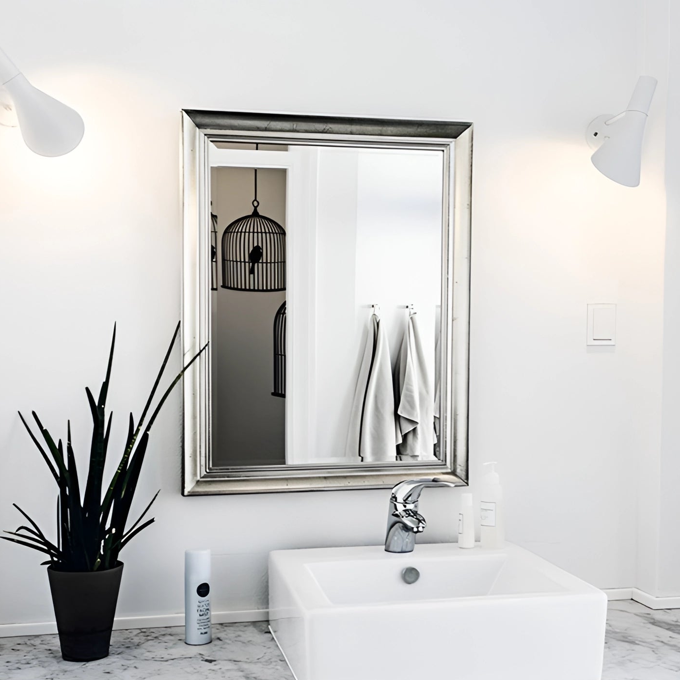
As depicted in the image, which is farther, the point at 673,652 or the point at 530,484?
the point at 530,484

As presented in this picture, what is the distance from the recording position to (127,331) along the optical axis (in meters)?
1.52

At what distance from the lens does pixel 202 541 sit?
5.10ft

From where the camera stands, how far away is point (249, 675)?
4.20 feet

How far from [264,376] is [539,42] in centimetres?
90

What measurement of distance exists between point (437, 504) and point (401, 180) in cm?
67

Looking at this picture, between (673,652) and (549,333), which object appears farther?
(549,333)

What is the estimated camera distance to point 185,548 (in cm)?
154

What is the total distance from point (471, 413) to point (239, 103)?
30.6 inches

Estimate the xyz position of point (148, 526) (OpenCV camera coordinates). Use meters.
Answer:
(-0.37, 0.36, 1.54)

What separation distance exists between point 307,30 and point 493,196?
50 centimetres

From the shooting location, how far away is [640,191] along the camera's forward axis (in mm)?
1692

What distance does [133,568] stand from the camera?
1.53 meters

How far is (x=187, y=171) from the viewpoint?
1.51 meters

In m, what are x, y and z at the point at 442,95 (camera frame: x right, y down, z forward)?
(0.21, -0.50, 1.63)

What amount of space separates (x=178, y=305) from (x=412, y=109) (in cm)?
62

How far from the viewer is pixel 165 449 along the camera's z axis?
154 cm

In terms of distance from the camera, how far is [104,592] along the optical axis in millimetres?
1336

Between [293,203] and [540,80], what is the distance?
587 millimetres

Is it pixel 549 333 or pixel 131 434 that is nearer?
pixel 131 434

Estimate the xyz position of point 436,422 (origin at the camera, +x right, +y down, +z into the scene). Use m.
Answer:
(0.20, 0.17, 1.64)
